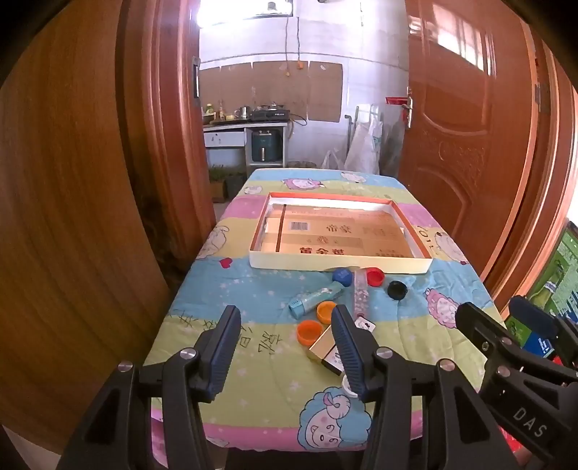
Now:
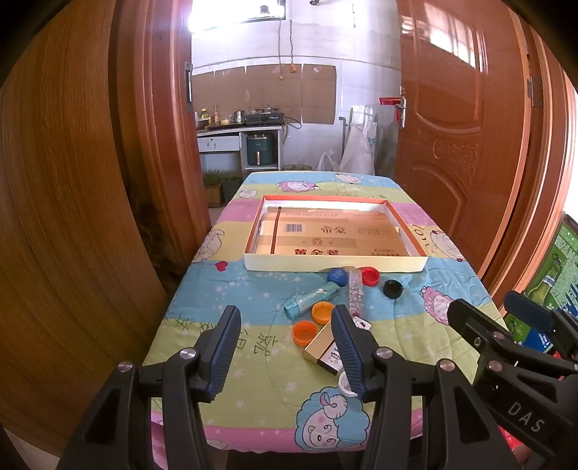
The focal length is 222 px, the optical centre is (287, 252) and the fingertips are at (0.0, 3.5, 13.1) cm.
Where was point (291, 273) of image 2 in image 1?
[296, 272]
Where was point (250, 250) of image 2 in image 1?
[255, 247]
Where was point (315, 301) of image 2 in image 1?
[320, 300]
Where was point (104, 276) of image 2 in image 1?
[109, 272]
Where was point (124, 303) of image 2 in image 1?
[129, 299]
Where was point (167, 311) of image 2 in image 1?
[170, 308]
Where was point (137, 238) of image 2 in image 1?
[142, 233]
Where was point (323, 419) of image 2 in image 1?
[326, 419]
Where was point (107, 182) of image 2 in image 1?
[113, 176]
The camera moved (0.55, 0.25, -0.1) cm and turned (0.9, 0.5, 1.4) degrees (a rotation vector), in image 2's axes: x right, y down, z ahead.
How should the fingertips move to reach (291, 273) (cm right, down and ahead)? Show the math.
In image 1: (296, 272)
Lens distortion: small
Without the rotation = (296, 272) rotated by (-0.9, -0.5, -1.4) degrees = (295, 275)
Parallax in x = 295 - 291 = 4 px, too small to triangulate
Depth by eye ≈ 33.8 cm
Right of the camera = (x - centre x) * depth / focal length = (291 - 287) * 33.8 / 222 = 0.6 cm
Down from the camera = (y - centre y) * depth / focal length = (273 - 252) * 33.8 / 222 = 3.2 cm
From the fingertips = (right, down, depth) - fingertips = (0.6, 3.2, 33.8) - (0.0, 3.5, 13.1) = (0.6, -0.3, 20.7) cm
Between the fingers? no
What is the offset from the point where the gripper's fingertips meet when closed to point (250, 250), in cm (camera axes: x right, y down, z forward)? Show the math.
In image 1: (255, 247)
Lens distortion: small
Without the rotation = (255, 247) rotated by (-0.9, -0.5, -1.4) degrees = (253, 251)
Parallax in x = 253 - 250 = 3 px, too small to triangulate
Depth by eye ≈ 35.9 cm
Right of the camera = (x - centre x) * depth / focal length = (250 - 287) * 35.9 / 222 = -6.0 cm
Down from the camera = (y - centre y) * depth / focal length = (250 - 252) * 35.9 / 222 = -0.3 cm
From the fingertips = (right, down, depth) - fingertips = (-6.0, -0.3, 35.9) - (0.0, 3.5, 13.1) = (-6.0, -3.8, 22.8) cm
Between the fingers? no
